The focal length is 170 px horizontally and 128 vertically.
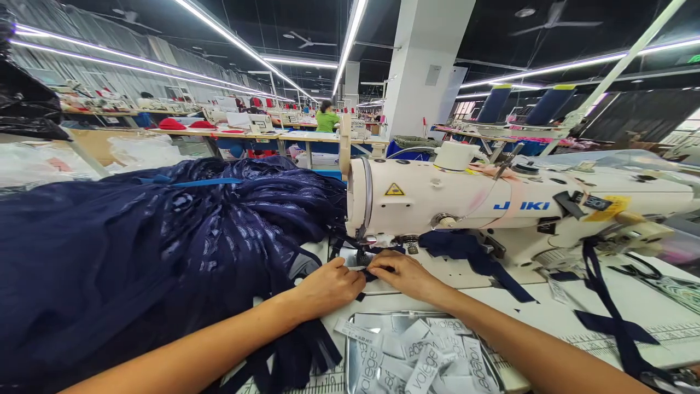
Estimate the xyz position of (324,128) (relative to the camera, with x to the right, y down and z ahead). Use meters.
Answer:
(-0.524, -1.411, 2.698)

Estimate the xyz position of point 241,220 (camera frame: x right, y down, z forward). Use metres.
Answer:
(-0.183, 0.048, 0.271)

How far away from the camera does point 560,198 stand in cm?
20.0

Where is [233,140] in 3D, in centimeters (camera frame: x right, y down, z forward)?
(-130.1, -78.0, 180.6)

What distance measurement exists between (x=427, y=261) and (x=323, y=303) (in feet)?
0.720

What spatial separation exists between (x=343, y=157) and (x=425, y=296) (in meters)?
0.253

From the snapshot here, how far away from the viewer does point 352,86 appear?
7.368 metres

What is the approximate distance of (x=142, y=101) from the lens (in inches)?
161.77

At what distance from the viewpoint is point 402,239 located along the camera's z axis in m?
0.249

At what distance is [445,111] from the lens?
252.5 cm

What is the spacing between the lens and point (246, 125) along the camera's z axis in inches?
67.34

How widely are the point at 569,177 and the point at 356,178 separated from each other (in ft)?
0.913

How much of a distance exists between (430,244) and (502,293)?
14.1cm

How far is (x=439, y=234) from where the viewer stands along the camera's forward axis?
36.8 cm

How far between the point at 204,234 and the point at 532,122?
2.557 feet

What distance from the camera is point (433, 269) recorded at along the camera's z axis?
0.325 metres

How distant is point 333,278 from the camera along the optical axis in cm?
22.8
